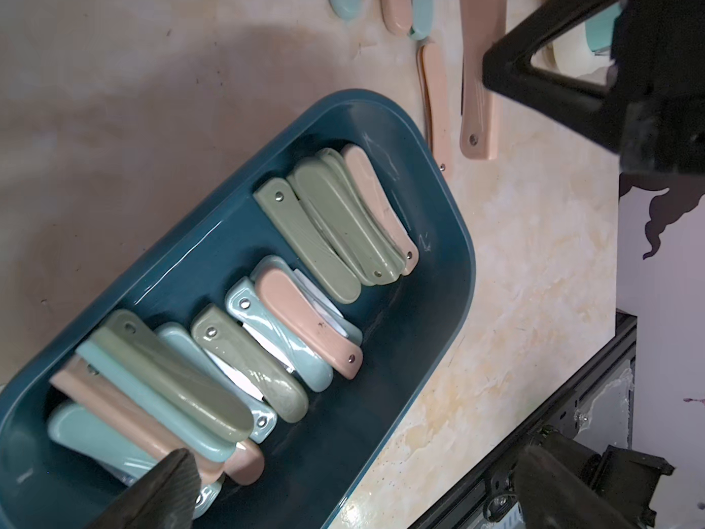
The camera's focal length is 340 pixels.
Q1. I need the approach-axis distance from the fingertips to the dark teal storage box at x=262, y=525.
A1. approx. 5.9 centimetres

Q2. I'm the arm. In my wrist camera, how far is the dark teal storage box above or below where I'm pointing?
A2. down: 12.8 centimetres

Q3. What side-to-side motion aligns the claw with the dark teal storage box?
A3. left: 5.3 centimetres

